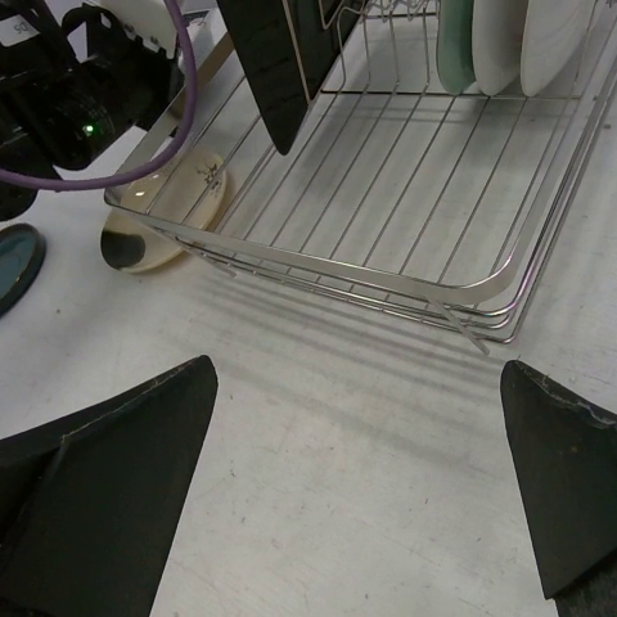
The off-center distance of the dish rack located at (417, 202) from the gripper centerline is 0.035 m to the right.
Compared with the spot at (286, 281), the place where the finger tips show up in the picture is lower.
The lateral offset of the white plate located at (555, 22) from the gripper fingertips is 0.110 m to the right.
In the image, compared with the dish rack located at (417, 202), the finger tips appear lower.
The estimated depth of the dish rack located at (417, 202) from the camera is 0.395 m.
